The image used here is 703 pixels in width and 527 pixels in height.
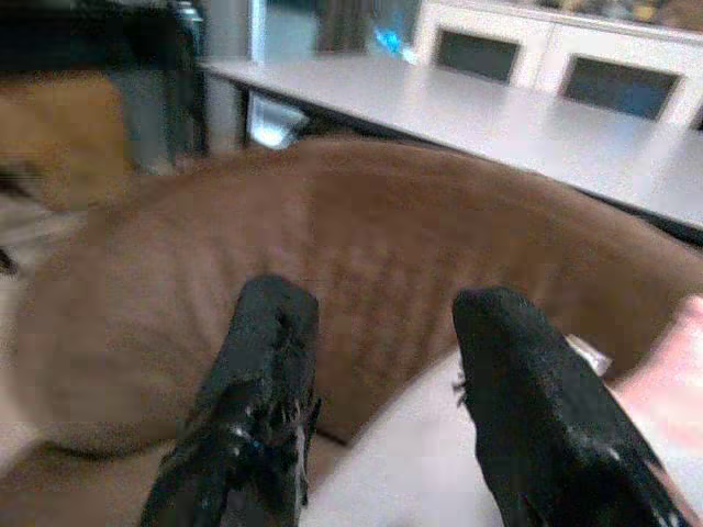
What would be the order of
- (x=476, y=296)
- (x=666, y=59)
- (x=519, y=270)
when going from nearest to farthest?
(x=476, y=296) → (x=519, y=270) → (x=666, y=59)

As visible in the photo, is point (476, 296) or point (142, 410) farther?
point (142, 410)

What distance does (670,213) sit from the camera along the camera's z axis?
1.633ft

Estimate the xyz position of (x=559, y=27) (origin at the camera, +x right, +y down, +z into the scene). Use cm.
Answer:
(46.1, -52.0, 98.9)

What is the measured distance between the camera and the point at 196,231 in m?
0.49

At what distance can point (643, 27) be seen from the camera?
93.0 cm

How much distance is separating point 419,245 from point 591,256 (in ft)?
0.55

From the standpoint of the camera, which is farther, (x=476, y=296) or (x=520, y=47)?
(x=520, y=47)

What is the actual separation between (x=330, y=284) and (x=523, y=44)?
2.827 feet

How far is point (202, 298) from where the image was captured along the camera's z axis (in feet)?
1.65

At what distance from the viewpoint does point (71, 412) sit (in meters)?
0.48

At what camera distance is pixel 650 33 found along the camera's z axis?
2.998 ft

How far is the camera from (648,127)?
2.821 ft

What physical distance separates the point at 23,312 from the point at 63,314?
1.73 inches

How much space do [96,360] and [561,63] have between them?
3.553 ft

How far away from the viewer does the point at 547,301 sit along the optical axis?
431 mm

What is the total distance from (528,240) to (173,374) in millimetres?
419

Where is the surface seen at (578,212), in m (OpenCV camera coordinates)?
(0.233, -0.050, 0.458)

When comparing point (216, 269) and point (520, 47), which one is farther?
point (520, 47)

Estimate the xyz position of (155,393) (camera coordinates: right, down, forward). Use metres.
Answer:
(-0.227, 0.153, 0.511)

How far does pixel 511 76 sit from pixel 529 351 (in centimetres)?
116.0

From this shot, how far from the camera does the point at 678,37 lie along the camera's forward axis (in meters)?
0.90

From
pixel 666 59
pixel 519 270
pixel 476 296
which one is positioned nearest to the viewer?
pixel 476 296
